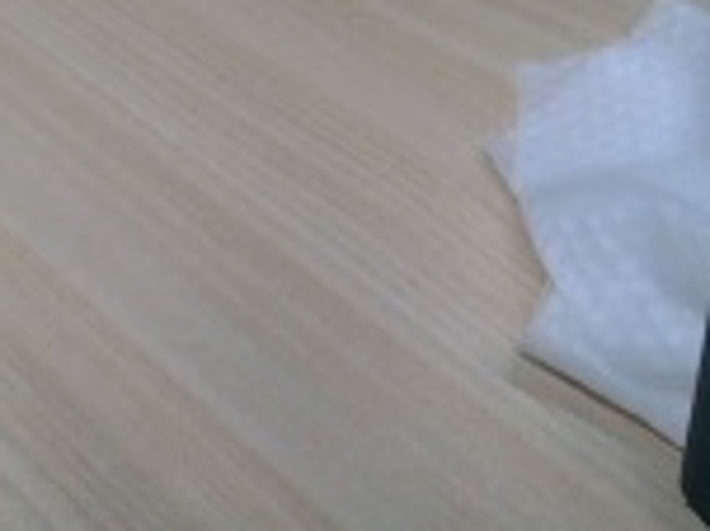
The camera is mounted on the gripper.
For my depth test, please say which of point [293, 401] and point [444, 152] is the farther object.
Point [444, 152]
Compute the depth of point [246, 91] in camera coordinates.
18.3 cm
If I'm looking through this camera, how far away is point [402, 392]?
15.0 cm
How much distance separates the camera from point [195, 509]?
13.9 cm
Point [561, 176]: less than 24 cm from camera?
Yes
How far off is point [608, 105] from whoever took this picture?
17.5 cm
